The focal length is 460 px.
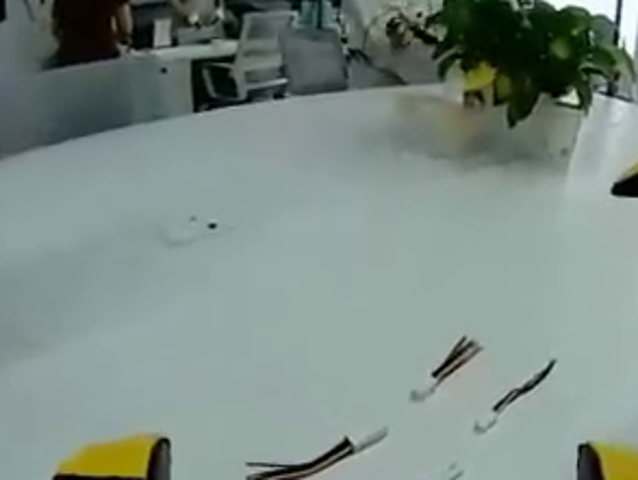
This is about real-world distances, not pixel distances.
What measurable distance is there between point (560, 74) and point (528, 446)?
633 mm

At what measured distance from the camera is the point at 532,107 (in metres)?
0.681

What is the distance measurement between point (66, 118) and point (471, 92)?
89.9 cm

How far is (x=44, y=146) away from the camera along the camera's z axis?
92.4 cm

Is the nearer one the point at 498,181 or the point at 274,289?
the point at 274,289

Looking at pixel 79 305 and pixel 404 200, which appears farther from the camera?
pixel 404 200

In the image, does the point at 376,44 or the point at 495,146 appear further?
the point at 376,44

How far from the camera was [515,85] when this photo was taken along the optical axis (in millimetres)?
665

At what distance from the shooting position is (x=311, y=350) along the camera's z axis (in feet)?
1.135

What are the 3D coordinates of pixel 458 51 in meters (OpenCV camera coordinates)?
(0.246, -0.343, 0.752)

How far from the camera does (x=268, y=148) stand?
800mm

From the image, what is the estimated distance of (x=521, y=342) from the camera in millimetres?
343

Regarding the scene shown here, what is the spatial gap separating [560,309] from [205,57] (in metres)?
3.003

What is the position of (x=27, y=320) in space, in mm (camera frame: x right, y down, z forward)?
(-282, 76, 369)

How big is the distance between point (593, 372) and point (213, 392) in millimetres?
288

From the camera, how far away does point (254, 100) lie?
3.015 meters

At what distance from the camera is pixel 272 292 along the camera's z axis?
41.5 centimetres

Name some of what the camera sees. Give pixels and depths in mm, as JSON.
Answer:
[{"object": "green plant", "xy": [528, 46], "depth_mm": 648}, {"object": "worktop", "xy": [126, 281], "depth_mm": 430}]
